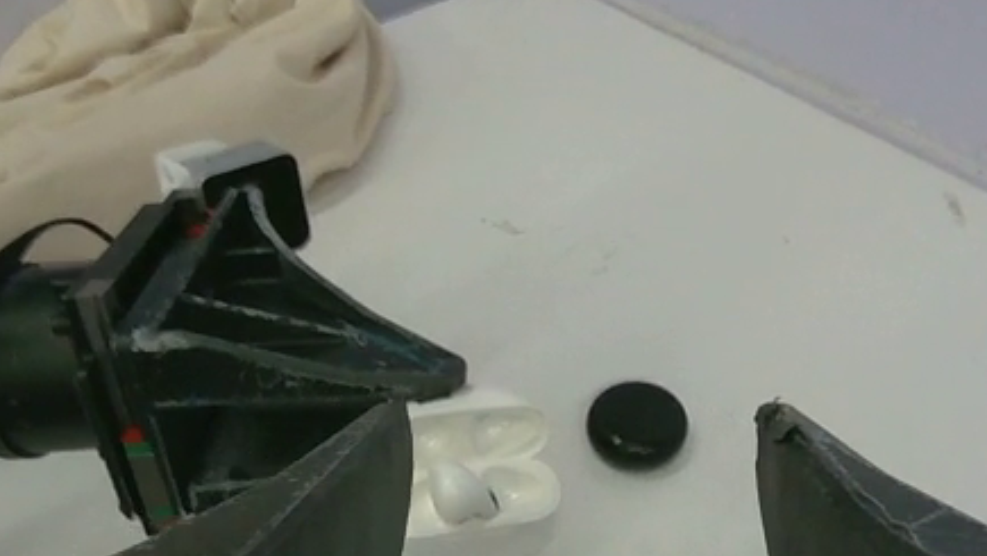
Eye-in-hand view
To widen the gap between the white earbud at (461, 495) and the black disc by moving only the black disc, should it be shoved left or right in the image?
right

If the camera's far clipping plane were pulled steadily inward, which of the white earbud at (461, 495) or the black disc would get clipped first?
the black disc

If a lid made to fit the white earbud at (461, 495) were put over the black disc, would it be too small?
yes

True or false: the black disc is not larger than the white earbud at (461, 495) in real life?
false

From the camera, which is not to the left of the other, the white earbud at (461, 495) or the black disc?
the black disc

